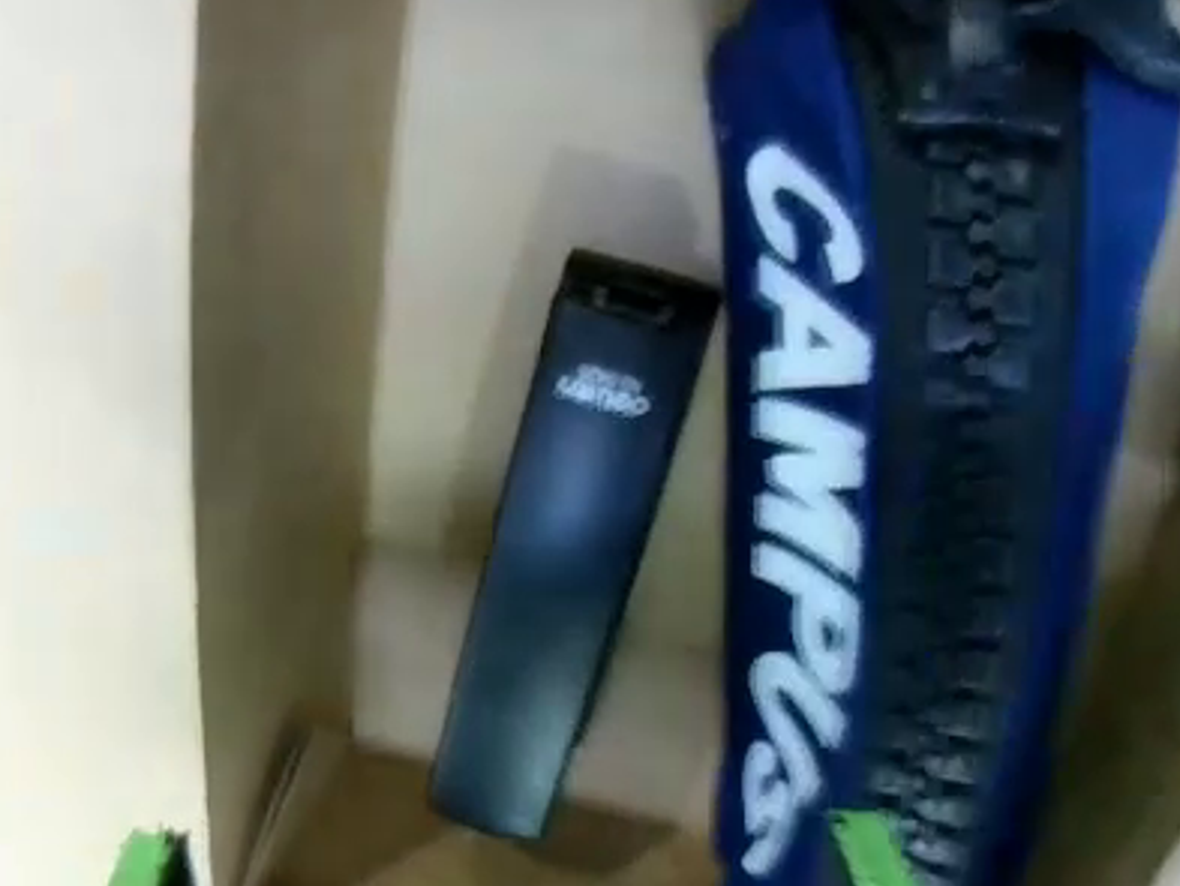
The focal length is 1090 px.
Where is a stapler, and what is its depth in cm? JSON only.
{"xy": [571, 542], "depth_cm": 21.4}
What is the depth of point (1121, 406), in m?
0.125
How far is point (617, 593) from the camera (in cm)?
21.9
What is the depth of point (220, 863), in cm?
21.5
